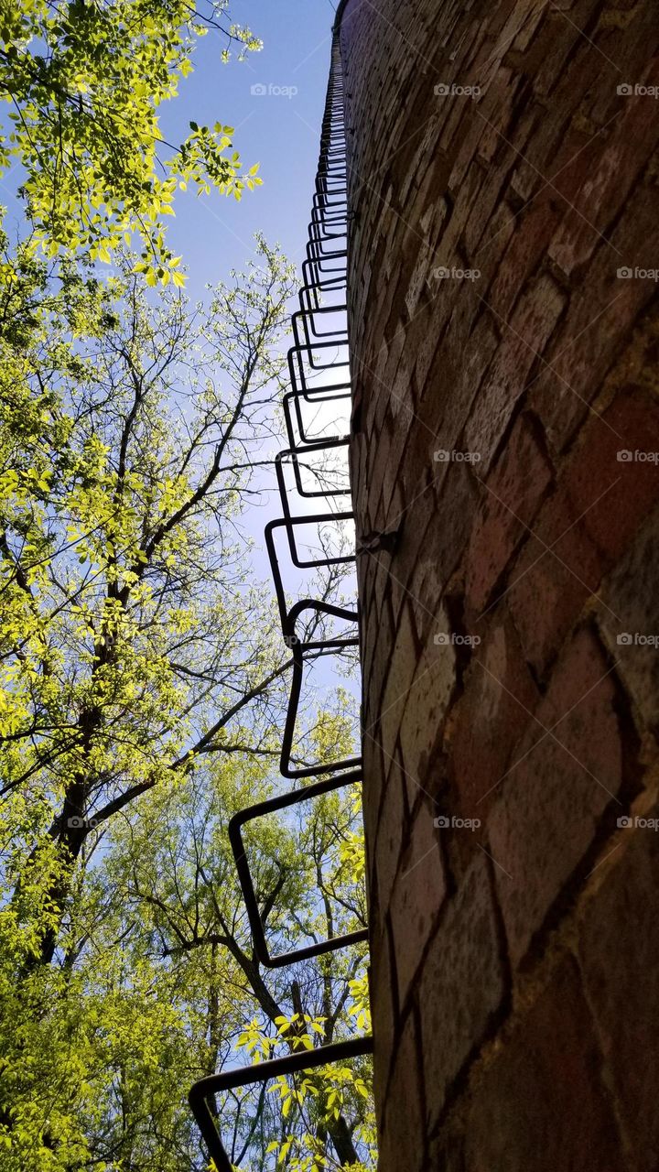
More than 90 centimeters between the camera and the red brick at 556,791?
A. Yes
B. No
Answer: B
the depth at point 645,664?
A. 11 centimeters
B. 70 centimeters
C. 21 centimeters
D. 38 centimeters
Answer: D
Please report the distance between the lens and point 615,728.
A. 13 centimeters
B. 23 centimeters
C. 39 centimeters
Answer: C
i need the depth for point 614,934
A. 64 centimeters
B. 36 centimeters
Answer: B
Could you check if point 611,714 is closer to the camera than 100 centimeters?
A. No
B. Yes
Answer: B
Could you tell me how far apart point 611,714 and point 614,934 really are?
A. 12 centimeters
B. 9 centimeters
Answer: B
